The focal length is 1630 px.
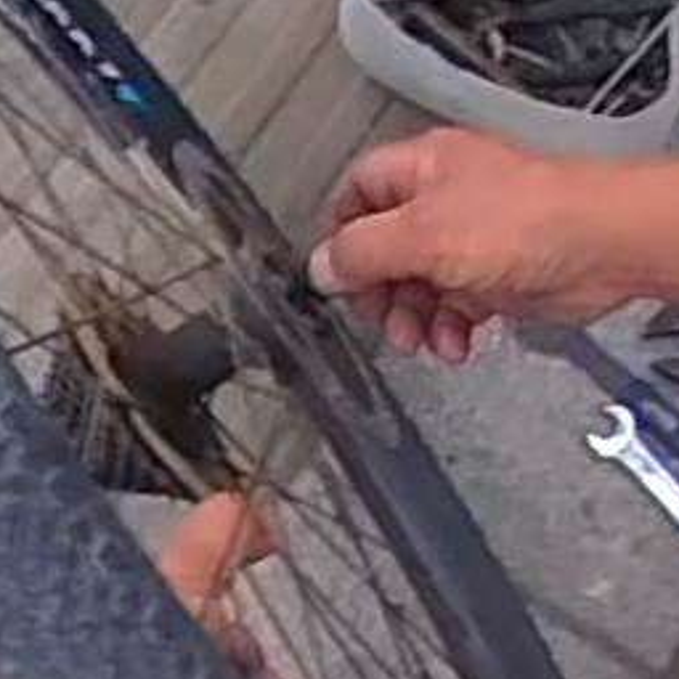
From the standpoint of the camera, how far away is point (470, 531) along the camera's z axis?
3.152 ft

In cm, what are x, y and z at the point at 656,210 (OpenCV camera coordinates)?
(11.7, -4.8, 61.4)

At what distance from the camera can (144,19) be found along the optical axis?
110.1 cm

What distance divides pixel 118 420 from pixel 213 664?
10.61 inches

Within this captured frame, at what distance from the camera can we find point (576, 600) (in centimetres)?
99.8

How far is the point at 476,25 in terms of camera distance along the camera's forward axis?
105.6 centimetres

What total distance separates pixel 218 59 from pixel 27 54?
285mm

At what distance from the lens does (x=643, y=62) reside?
1.06m

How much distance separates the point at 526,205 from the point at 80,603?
29.9 centimetres

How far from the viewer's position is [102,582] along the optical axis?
1.271ft

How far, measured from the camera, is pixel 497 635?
87.6 cm

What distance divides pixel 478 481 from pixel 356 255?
386 mm

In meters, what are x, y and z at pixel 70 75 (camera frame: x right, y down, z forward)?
(-0.147, -0.144, 0.876)

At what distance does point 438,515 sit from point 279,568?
1.087ft

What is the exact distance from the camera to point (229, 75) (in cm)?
109.6

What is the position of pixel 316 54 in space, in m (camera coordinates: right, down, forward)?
(-0.015, -0.195, 1.107)

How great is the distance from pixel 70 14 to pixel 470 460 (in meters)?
0.36

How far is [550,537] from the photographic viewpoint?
3.307ft
